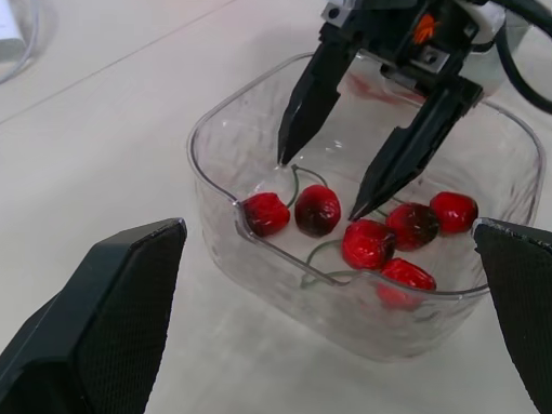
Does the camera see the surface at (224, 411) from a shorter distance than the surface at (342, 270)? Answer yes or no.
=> Yes
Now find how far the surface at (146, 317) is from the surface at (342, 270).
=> 19.0 centimetres
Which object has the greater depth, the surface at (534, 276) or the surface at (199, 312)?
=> The surface at (199, 312)
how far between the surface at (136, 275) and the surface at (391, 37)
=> 16.4 centimetres
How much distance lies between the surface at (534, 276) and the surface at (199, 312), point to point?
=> 18.4 centimetres
